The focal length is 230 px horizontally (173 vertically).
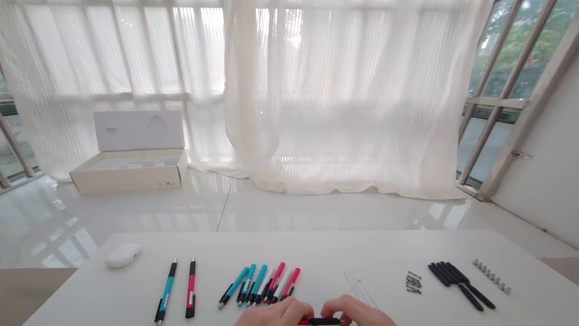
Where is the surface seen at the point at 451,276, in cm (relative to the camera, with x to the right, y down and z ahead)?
(29.4, 27.4, 46.9)

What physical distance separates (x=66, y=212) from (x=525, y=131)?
189.6cm

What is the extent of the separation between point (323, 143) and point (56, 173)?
1.13m

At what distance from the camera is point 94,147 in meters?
0.94

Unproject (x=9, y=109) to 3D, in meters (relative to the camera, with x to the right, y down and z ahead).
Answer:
(-1.046, -0.262, 0.780)

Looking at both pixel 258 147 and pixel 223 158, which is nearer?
pixel 258 147

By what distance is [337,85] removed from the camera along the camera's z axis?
0.88 meters

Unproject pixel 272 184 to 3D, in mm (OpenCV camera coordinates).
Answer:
(-64, 102, 857)

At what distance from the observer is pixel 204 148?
1045mm

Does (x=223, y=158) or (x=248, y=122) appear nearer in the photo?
(x=248, y=122)

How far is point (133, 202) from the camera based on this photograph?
1.26 m

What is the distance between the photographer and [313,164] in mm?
1006

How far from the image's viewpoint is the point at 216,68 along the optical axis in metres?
0.86

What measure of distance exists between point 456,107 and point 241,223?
1.17 metres

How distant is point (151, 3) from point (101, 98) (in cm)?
50.6

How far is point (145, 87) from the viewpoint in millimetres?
881

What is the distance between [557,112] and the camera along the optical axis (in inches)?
27.08

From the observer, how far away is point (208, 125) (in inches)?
38.36

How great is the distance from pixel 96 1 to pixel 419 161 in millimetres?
1401

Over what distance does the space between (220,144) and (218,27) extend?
0.60 meters

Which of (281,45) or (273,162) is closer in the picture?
(281,45)
